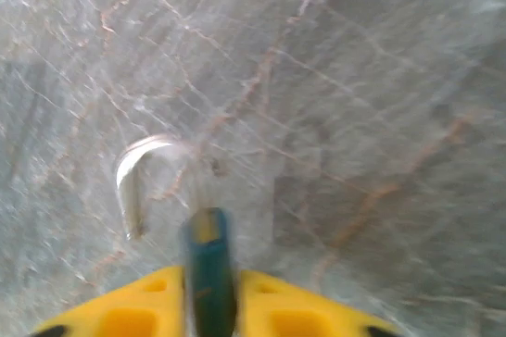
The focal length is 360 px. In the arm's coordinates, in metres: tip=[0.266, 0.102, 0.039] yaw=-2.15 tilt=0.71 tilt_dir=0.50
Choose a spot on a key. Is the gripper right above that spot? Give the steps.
Key: at (209, 255)
Where the gripper would land: (216, 286)
Error right in the image ≈ 0.002 m
Error up in the image ≈ 0.011 m
Image right, in the arm's axes = (cos(yaw), sin(yaw)) = (cos(-2.15), sin(-2.15)) = (-0.547, -0.837)
Image up, in the arm's axes = (-sin(yaw), cos(yaw)) = (0.837, -0.547)
Move = error right × image right + error up × image up = 0.002 × (-0.547, -0.837) + 0.011 × (0.837, -0.547) = (0.008, -0.008) m
Target = tip + move = (0.266, 0.102) + (0.008, -0.008) = (0.274, 0.094) m
Distance to move = √(0.008² + (-0.008)²) = 0.011 m
Lined up (within 0.02 m)? 0.011 < 0.02, so yes
